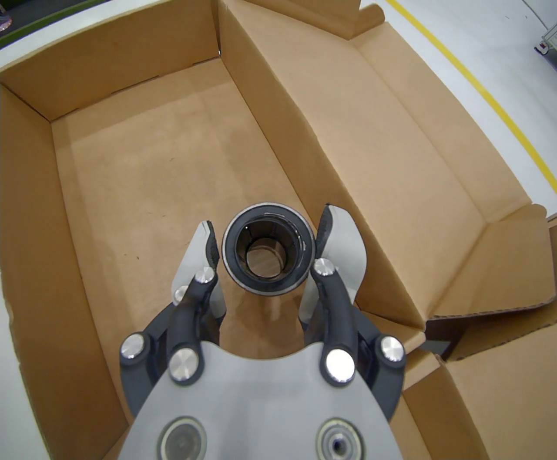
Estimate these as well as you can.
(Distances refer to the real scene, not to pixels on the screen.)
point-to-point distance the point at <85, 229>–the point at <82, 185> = 45 millimetres
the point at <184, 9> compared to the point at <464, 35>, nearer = the point at <184, 9>
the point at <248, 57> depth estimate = 173 millimetres
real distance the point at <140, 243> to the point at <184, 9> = 219 millimetres
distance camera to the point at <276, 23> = 190 millimetres
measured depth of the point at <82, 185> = 193 millimetres
